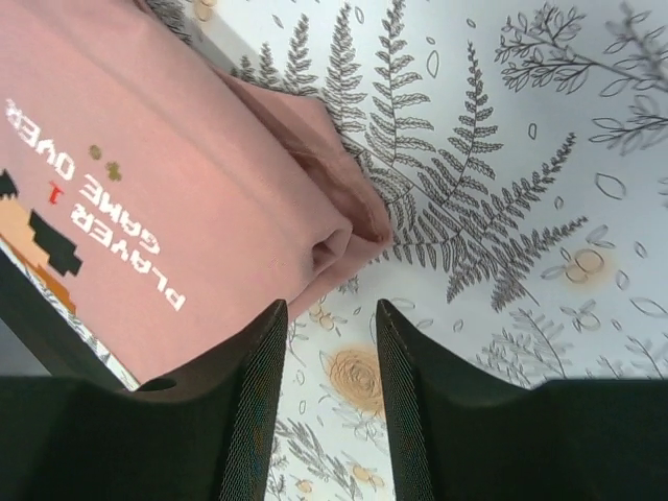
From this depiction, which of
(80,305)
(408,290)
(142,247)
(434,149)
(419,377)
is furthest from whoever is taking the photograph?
(80,305)

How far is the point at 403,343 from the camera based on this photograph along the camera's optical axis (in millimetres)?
100

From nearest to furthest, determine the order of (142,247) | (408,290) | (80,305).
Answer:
1. (408,290)
2. (142,247)
3. (80,305)

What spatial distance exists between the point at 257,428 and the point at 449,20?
13.3cm

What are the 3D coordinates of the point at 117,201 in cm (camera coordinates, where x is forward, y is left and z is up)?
(20.5, 10.9, 2.7)

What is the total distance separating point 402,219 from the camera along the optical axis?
168mm

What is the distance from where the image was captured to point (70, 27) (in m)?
0.171

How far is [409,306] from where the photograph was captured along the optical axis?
0.605 ft

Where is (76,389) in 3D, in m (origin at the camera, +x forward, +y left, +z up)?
(0.035, 0.022, -0.011)

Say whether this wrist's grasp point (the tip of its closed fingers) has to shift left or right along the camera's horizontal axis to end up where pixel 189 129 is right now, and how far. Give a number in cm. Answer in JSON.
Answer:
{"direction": "left", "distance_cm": 5.5}

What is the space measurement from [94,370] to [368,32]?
0.388 m

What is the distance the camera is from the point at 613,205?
0.131 m

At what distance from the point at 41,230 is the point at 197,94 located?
0.504 feet

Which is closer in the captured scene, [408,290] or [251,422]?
[251,422]

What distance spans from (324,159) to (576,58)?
3.56 inches

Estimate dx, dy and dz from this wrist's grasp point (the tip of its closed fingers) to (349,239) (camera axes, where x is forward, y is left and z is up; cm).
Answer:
(1.7, -0.7, 2.5)

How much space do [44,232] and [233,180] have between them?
0.152 m

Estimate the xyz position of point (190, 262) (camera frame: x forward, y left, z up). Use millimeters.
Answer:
(198, 70, -3)

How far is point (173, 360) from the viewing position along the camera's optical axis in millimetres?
236

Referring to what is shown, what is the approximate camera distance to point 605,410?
1.26 inches

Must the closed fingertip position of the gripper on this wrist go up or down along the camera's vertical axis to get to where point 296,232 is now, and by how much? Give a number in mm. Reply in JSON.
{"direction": "up", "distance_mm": 28}

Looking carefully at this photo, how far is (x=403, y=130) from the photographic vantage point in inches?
6.02

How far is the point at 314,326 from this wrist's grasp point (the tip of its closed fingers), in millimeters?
72

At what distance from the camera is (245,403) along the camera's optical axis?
0.080m

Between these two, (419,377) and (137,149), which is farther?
(137,149)

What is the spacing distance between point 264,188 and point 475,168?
77 mm

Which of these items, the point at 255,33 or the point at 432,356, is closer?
the point at 432,356
